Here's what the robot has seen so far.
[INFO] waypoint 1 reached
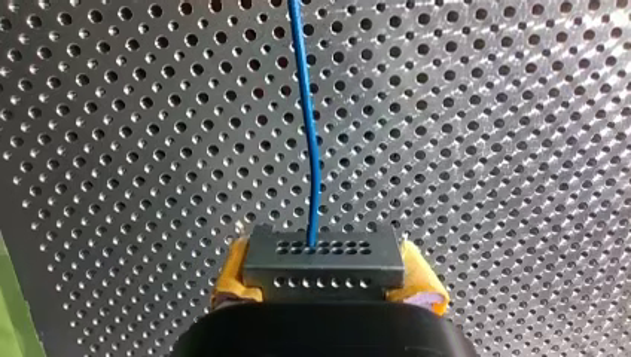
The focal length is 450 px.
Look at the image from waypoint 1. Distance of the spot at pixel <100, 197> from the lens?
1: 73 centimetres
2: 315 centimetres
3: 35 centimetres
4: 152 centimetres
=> 3: 35 centimetres
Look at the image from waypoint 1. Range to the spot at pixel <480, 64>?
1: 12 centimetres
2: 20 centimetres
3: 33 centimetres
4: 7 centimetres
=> 3: 33 centimetres
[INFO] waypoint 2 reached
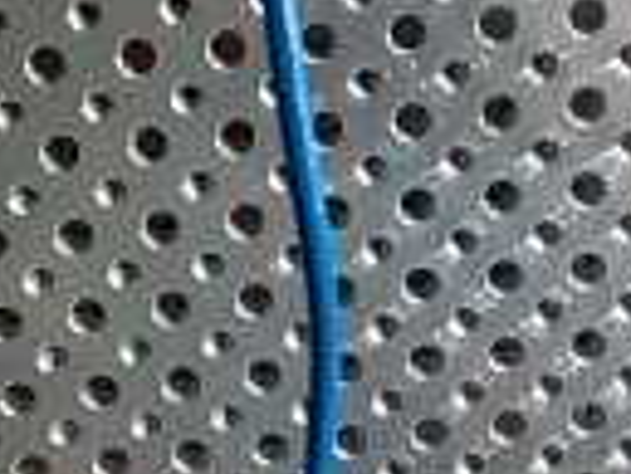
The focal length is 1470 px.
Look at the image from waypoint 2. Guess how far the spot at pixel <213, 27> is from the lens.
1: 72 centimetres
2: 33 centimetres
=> 2: 33 centimetres
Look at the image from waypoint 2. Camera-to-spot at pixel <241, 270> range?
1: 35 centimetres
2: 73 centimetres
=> 1: 35 centimetres
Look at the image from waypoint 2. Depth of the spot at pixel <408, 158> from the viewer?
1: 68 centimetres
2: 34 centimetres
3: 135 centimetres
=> 2: 34 centimetres
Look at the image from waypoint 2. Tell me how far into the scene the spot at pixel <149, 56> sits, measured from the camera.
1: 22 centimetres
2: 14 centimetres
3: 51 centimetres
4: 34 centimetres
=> 4: 34 centimetres
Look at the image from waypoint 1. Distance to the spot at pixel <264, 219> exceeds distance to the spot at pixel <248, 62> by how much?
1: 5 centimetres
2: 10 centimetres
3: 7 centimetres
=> 1: 5 centimetres
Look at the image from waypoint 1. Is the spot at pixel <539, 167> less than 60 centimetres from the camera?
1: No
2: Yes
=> 2: Yes
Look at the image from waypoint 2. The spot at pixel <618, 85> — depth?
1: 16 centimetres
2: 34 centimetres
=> 2: 34 centimetres
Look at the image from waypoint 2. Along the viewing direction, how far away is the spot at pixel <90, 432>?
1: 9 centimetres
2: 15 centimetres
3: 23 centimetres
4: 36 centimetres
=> 4: 36 centimetres
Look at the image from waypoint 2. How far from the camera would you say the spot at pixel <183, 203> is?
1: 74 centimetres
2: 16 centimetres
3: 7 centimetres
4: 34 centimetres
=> 4: 34 centimetres
